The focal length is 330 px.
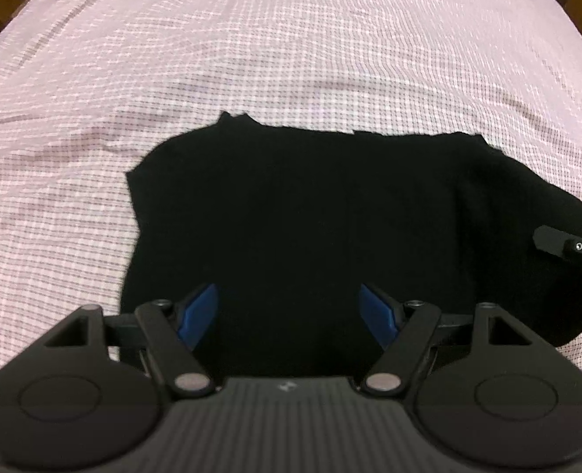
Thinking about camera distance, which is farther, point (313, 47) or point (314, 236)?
point (313, 47)

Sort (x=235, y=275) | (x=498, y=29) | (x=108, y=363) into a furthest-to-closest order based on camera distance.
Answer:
(x=498, y=29), (x=235, y=275), (x=108, y=363)

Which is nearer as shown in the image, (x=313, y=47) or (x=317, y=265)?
(x=317, y=265)

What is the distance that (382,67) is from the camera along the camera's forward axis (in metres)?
0.358

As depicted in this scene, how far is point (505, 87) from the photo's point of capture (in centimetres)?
37.7

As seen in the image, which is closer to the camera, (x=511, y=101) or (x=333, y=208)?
(x=333, y=208)

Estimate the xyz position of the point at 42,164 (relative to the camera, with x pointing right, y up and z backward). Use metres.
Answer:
(-0.281, 0.076, -0.285)

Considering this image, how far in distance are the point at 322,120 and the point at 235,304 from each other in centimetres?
20.4

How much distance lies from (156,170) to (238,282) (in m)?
0.132

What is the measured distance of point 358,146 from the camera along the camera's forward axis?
31.4 cm

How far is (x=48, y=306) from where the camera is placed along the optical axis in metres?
0.237

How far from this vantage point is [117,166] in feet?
0.962

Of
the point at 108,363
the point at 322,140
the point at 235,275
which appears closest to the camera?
the point at 108,363

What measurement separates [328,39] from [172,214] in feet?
0.968

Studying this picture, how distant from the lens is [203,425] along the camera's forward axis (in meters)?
0.051

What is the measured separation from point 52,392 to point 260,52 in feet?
1.286

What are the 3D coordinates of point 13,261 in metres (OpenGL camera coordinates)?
(-0.285, -0.033, -0.247)

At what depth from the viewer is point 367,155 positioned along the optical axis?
31.1 cm

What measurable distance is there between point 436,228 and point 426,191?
0.039m

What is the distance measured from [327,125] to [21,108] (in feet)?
1.348

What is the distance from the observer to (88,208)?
27.7 cm

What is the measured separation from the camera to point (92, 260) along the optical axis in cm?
25.9

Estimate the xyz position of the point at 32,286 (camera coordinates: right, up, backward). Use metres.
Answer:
(-0.250, -0.054, -0.242)
